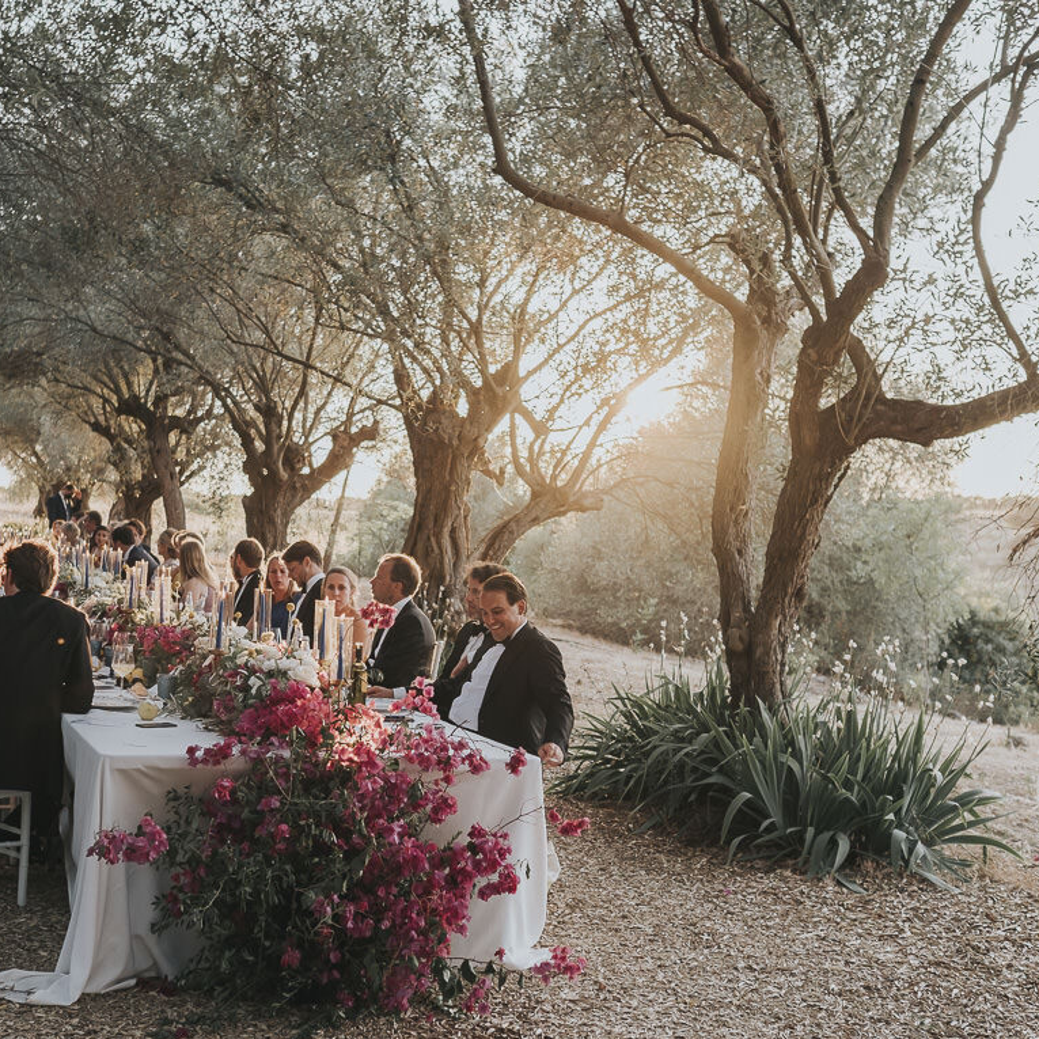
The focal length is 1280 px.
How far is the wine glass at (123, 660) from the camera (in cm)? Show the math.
Opposite edges: (122, 633), (122, 687)
True size ≈ 30.0 cm
Apparent size = 687 − 633 = 54 px
Distance = focal length × true size ÷ apparent size = 1280 × 30.0 ÷ 54 = 711.1 cm
